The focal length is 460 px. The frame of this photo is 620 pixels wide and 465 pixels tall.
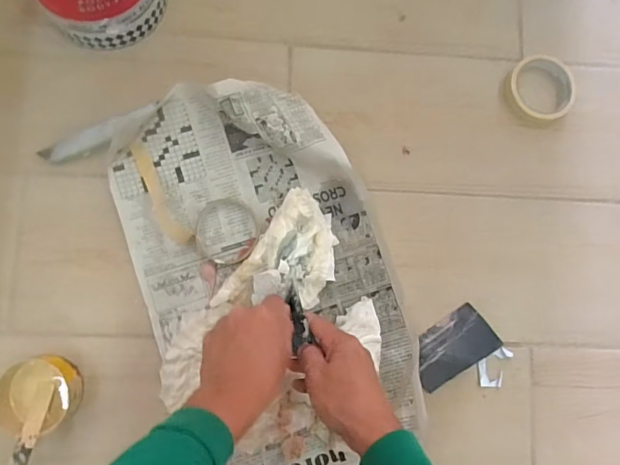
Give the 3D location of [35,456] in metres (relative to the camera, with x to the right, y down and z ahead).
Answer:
(-0.324, 0.265, 0.547)

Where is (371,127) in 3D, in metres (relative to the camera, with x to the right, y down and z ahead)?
(0.084, -0.145, 0.638)

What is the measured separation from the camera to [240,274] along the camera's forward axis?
0.56 m

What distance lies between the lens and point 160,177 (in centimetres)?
59.1

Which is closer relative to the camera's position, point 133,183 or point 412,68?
point 133,183

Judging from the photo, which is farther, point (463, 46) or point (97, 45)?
point (463, 46)

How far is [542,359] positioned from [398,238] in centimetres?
24.9

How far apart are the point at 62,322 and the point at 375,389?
39.8 centimetres

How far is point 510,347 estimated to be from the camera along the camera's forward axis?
0.61m

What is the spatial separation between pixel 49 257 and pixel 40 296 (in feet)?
0.16

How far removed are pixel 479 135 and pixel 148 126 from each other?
1.472 feet

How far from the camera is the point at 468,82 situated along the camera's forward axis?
26.05 inches

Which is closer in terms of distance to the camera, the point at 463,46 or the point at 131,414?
the point at 131,414

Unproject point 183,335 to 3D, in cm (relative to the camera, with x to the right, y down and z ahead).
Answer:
(-15.6, 12.7, 57.0)

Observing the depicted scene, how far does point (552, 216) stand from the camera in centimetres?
64.2

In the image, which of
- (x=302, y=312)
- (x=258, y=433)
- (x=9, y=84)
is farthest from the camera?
(x=9, y=84)

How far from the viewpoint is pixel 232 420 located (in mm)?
378

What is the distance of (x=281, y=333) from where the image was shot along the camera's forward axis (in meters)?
0.45

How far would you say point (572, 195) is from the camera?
25.78 inches

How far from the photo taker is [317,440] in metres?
0.57

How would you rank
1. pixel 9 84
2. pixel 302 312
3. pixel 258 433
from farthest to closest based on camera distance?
pixel 9 84, pixel 258 433, pixel 302 312

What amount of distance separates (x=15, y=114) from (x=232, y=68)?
0.969ft

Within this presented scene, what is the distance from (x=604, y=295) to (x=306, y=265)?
0.41 m
